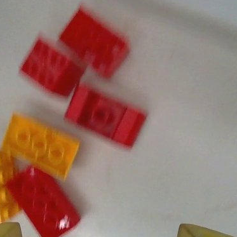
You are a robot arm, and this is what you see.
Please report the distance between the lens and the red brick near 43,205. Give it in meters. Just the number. 0.207
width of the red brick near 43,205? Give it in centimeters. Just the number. 3.7
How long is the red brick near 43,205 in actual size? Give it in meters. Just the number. 0.062
